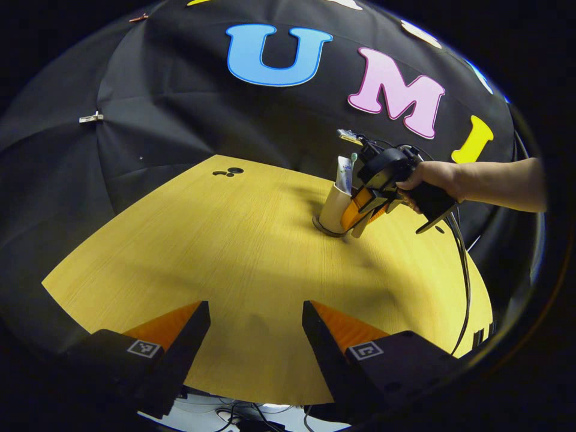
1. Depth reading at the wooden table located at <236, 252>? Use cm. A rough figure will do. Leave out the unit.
30
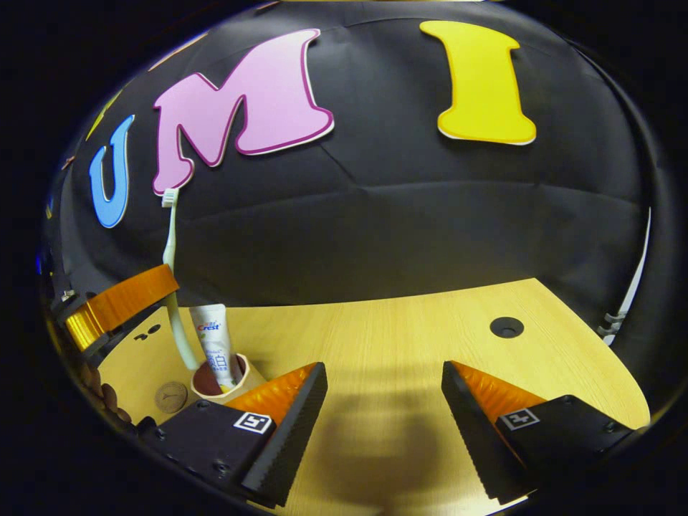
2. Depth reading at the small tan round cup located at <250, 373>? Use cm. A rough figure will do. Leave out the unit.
19
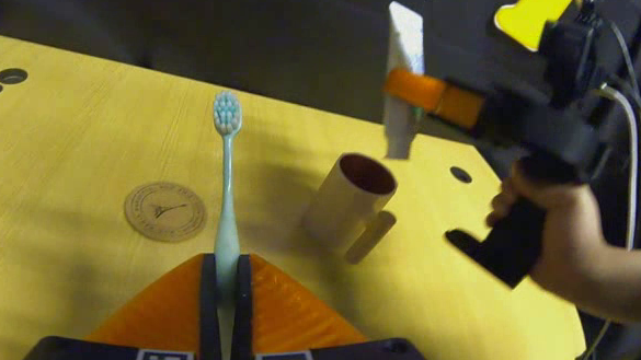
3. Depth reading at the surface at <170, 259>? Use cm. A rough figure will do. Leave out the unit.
30
